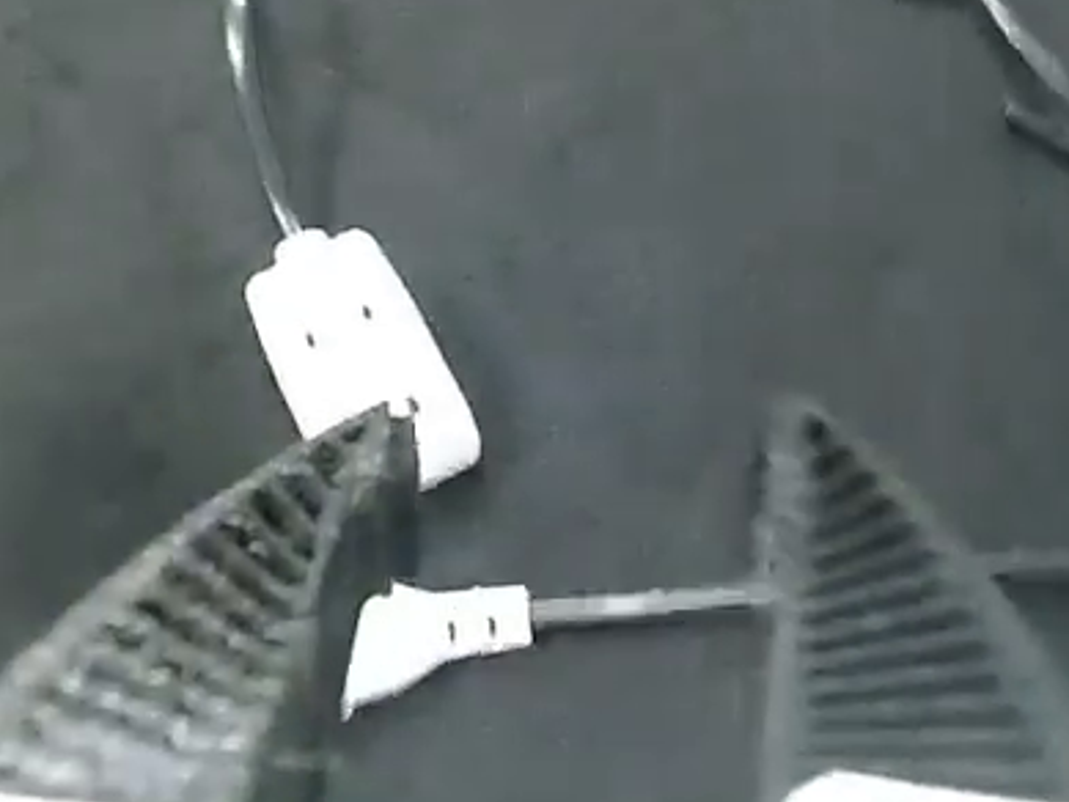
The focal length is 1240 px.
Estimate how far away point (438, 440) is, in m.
0.23
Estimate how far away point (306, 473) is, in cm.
11.6
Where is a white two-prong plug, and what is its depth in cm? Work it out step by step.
Pixel: (344, 336)
Endpoints: (284, 399), (426, 328)
Size in pixels = √((426 − 284)² + (399 − 328)²) = 159 px
Actual size ≈ 3.0 cm
Depth = focal length × actual size ÷ size in pixels = 1240 × 3.0 ÷ 159 = 23.4 cm
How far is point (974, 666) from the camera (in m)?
0.09
